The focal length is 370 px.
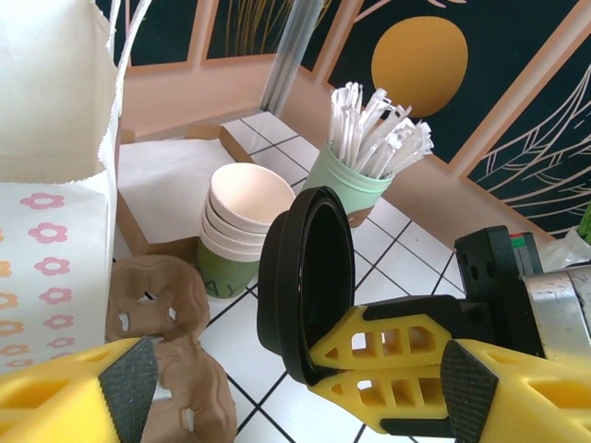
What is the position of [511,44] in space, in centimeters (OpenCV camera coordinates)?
(35.5, -29.2, 59.0)

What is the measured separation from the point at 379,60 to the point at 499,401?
0.744m

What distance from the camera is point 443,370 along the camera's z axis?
9.4 cm

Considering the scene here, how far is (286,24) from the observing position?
29.47 inches

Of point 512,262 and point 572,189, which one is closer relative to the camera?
point 512,262

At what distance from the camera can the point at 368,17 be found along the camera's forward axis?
69.2 centimetres

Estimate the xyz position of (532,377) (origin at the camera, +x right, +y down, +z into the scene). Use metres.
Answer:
(0.047, 0.030, 0.071)

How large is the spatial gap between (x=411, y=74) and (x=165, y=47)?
1.446 ft

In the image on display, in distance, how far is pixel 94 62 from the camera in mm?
298

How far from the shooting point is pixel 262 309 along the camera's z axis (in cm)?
14.8

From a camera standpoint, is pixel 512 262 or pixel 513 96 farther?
pixel 513 96

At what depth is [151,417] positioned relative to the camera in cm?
32.7

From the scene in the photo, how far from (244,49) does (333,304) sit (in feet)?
2.072

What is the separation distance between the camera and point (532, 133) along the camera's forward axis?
618 mm

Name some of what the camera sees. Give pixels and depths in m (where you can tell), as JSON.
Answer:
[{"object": "round black plastic lid", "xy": [305, 278]}, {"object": "brown moulded-pulp cup carrier", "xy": [158, 305], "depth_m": 0.402}]

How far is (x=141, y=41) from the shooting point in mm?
508

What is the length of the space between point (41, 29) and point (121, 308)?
25.9 centimetres

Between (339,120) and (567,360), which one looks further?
(339,120)
